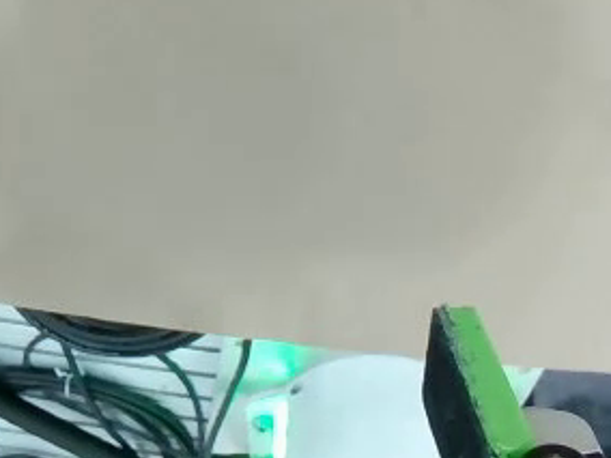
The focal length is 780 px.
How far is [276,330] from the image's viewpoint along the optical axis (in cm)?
34.1

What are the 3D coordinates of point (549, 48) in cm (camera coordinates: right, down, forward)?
(8.5, -6.0, 25.4)

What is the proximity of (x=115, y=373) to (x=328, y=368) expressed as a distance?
16.6 centimetres

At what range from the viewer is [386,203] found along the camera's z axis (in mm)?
295

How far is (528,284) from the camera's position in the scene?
32.6 cm

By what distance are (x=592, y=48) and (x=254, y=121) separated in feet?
0.399

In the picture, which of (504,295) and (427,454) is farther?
(427,454)

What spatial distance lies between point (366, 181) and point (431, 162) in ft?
0.082

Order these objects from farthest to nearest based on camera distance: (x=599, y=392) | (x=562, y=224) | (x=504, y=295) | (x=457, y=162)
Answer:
(x=599, y=392) → (x=504, y=295) → (x=562, y=224) → (x=457, y=162)

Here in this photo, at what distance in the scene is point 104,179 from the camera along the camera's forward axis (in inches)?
11.26

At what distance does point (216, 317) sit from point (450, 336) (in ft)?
0.714

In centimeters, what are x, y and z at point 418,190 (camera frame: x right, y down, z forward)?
(4.3, -1.4, 29.1)

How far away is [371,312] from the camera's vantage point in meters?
0.334

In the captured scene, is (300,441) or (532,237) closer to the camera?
(532,237)

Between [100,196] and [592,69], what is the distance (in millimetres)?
188

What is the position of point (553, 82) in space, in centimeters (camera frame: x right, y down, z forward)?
(8.8, -4.9, 26.2)

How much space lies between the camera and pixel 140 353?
555 mm

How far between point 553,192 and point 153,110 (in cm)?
15.5

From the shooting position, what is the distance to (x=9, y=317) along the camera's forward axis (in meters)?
0.548

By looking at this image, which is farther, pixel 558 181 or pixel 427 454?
pixel 427 454

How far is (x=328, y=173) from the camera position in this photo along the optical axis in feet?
0.938

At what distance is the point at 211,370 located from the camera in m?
0.586

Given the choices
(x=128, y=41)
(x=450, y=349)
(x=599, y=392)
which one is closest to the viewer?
(x=450, y=349)
